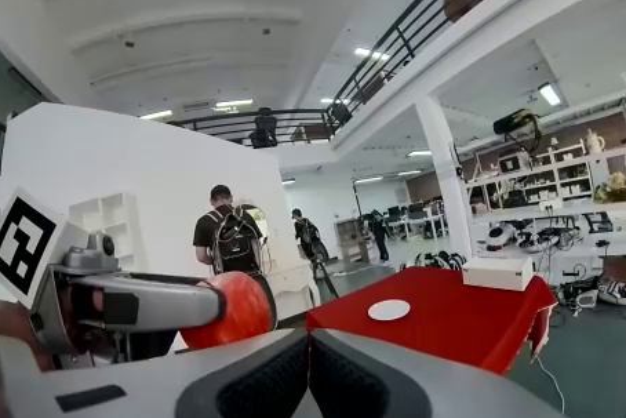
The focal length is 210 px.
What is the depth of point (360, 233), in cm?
555.6
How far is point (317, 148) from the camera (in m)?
4.316
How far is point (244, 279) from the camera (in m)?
0.188
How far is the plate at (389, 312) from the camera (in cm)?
78.5
